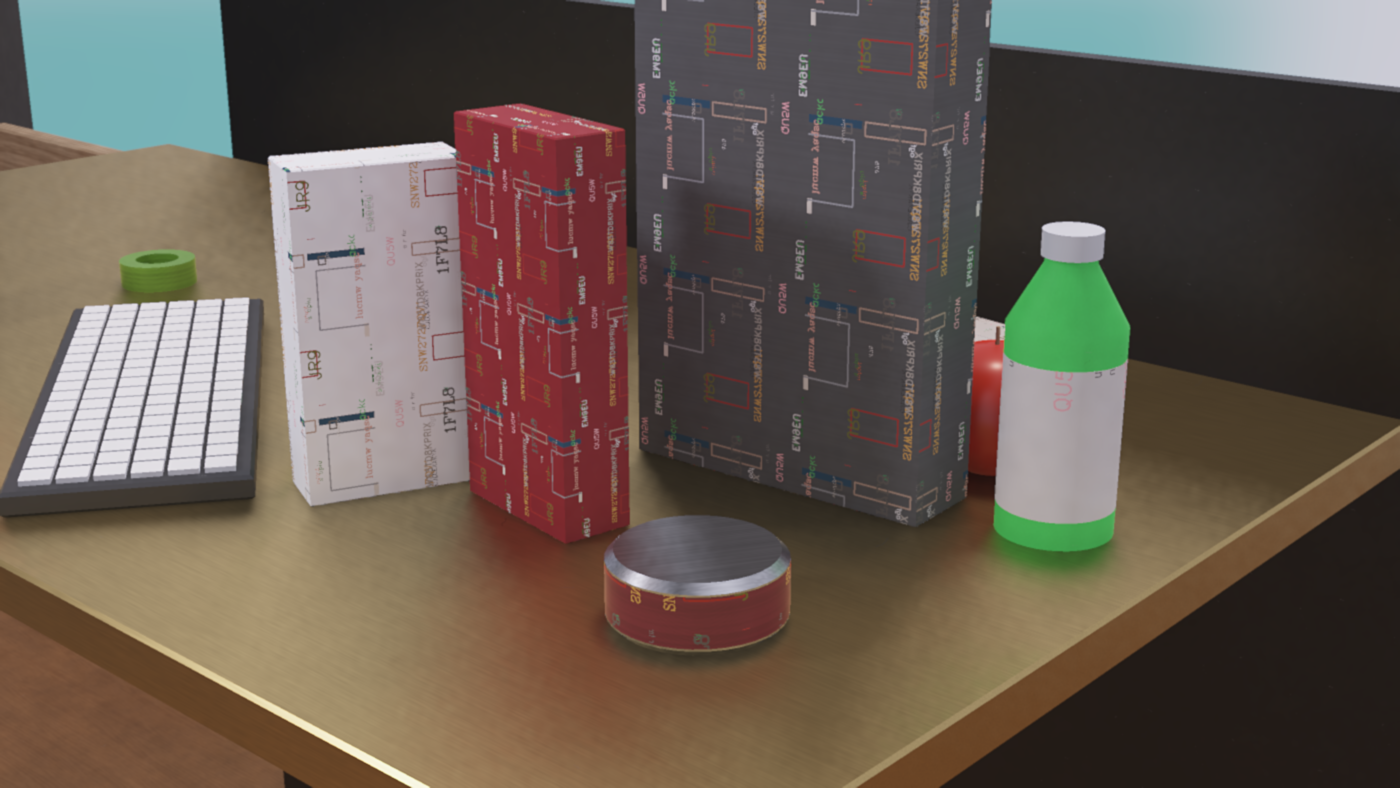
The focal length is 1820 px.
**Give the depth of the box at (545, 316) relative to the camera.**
about 35.0 in

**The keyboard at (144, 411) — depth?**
about 42.0 in

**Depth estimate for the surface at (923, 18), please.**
about 33.8 in

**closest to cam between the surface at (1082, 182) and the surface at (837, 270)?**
the surface at (837, 270)

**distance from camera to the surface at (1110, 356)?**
about 34.7 in

